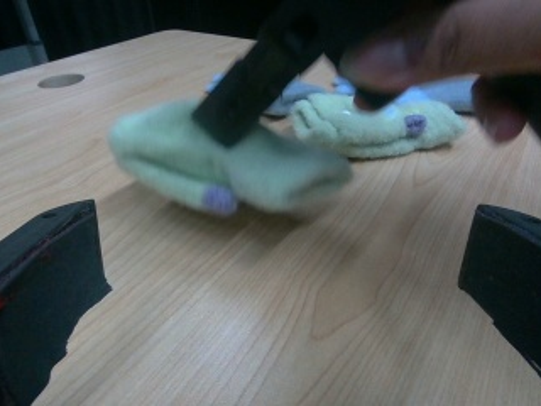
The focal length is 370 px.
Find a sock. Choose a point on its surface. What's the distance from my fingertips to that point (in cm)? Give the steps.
Where the fingertips would meet: at (278, 227), depth ≈ 11.4 cm
Sock: at (411, 126), depth ≈ 24.7 cm
Ahead = object depth − fingertip depth = 24.7 − 11.4 = 13.3 cm
Right of the fingertips ≈ 10.2 cm
Down from the fingertips ≈ -6.0 cm
Total distance = √(ahead² + right² + down²) = √(13.3² + 10.2² + (-6.0)²) = 17.8 cm
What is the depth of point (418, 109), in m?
0.258
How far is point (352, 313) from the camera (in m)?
0.152
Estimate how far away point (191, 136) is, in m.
0.169
